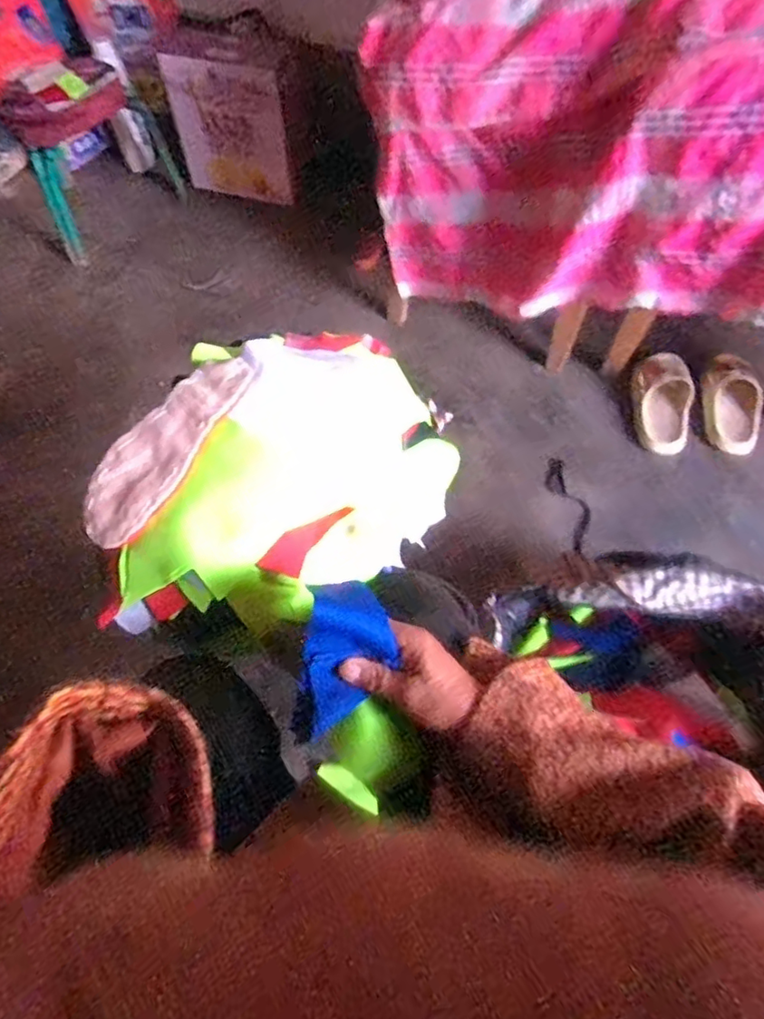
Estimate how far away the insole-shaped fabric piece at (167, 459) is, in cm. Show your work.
Edge pixels: (236, 358), (99, 548)
Actual span parallel to the image plane: about 21.3 cm
Apparent span = sqrt((236 - 99)^2 + (548 - 358)^2) = 234 px
Focal length: about 600 px
Distance from the camera = focal length * actual span / apparent span = 600 * 21.3 / 234 = 54.6 cm
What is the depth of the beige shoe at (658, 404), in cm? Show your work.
Edge pixels: (662, 352), (662, 456)
Actual span parallel to the image plane: about 19.9 cm
Apparent span = 456 - 352 = 104 px
Distance from the camera = focal length * actual span / apparent span = 600 * 19.9 / 104 = 114.8 cm
